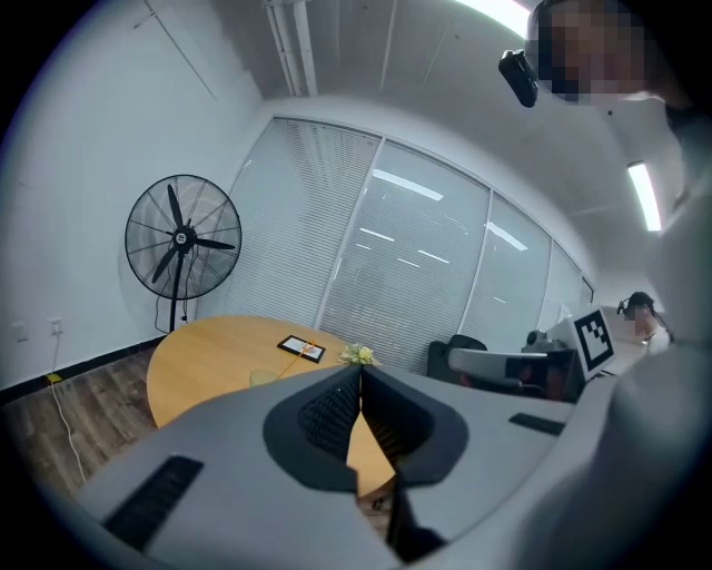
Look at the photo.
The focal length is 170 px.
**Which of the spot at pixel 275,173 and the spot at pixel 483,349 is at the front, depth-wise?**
spot at pixel 483,349

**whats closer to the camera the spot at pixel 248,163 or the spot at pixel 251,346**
spot at pixel 251,346

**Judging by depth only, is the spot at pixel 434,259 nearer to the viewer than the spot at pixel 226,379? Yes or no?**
No.

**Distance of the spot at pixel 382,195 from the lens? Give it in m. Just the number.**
1.183

